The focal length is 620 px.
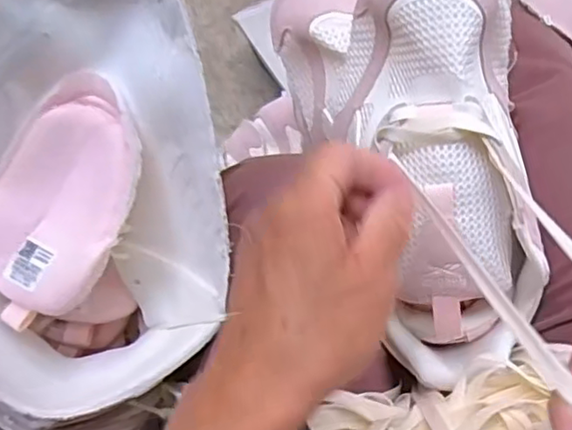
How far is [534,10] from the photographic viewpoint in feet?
1.700

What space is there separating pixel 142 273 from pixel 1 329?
79mm

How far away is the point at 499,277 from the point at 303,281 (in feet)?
0.490

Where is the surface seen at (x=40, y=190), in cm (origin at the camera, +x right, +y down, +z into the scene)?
(-13.3, -1.2, 37.7)

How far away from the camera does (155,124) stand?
345mm

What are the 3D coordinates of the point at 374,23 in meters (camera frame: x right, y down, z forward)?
(0.052, -0.108, 0.360)

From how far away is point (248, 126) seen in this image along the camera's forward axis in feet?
2.025

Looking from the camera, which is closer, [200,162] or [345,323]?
[345,323]

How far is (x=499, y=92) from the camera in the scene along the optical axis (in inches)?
14.15

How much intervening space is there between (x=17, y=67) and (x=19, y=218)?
0.082m

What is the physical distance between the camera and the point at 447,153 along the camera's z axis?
324 mm

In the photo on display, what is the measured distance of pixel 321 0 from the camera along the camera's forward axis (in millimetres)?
414

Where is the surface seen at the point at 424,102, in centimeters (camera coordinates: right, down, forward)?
(7.6, -6.0, 33.2)

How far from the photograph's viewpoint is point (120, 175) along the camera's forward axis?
35.1 cm

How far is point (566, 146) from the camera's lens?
0.363 meters

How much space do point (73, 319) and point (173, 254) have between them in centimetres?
9.7

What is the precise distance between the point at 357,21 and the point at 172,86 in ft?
0.388

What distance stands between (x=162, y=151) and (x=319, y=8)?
14.2cm

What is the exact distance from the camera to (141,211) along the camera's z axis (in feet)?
1.254
